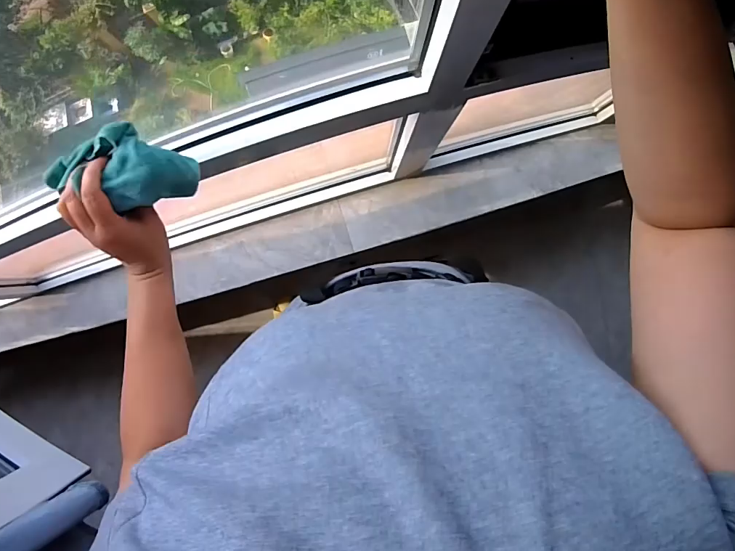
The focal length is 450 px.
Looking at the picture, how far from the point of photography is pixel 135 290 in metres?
0.428

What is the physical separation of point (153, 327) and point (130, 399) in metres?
0.082

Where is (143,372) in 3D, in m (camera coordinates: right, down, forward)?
(-0.226, 0.104, 0.412)

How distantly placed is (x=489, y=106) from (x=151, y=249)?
93.1cm

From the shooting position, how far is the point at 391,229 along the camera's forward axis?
3.414ft

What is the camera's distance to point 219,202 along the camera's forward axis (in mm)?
972

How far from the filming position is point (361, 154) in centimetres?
101.2

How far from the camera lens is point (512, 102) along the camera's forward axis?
106.2cm

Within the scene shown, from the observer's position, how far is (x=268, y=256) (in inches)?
40.70

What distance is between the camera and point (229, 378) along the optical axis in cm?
27.1

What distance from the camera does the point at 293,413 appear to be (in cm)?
22.5

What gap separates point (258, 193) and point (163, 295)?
57.8cm

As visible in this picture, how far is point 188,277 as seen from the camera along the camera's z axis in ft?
3.352

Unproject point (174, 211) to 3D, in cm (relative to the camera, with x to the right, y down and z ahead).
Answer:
(-44.7, -15.0, 96.5)

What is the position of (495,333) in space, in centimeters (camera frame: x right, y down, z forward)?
(7.5, 3.4, 25.1)
